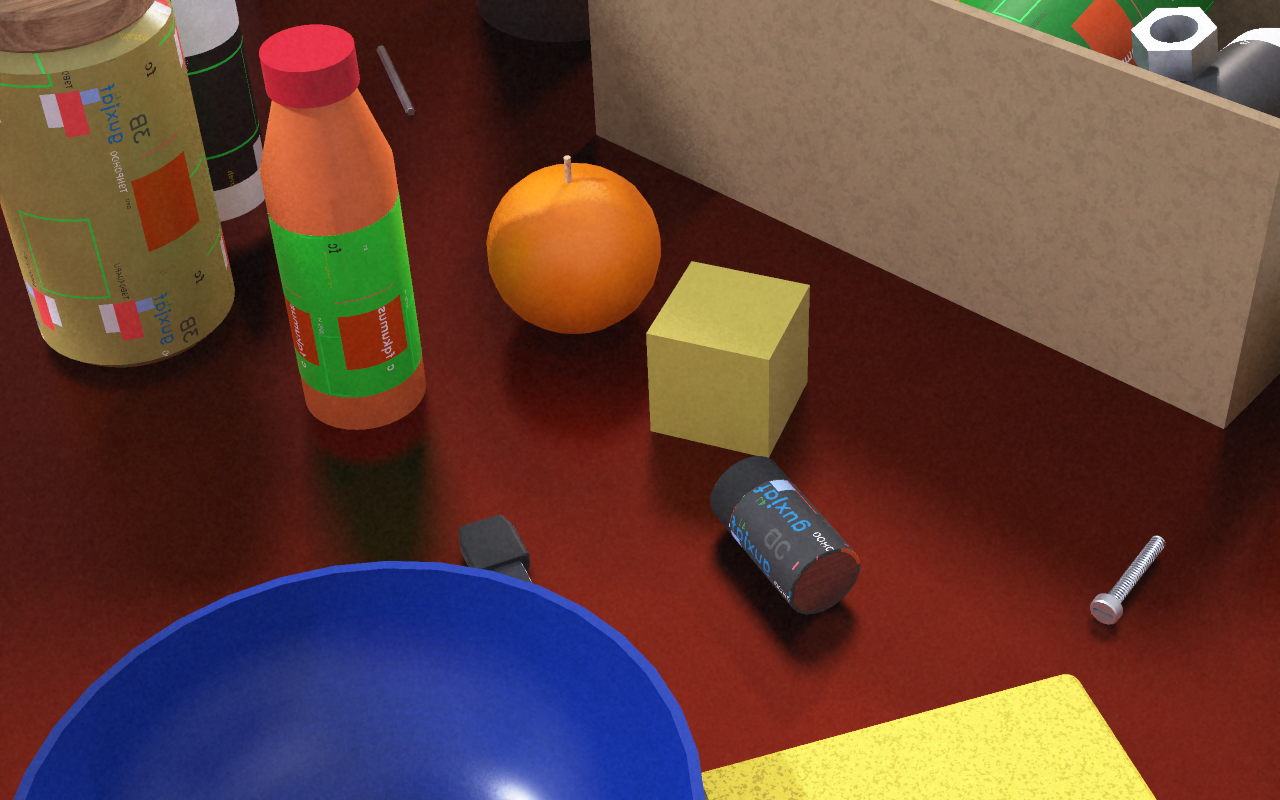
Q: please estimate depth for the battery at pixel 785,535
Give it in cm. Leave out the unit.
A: 58.1
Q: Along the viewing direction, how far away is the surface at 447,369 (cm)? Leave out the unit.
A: 68.8
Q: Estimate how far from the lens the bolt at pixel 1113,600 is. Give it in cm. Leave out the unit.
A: 57.5
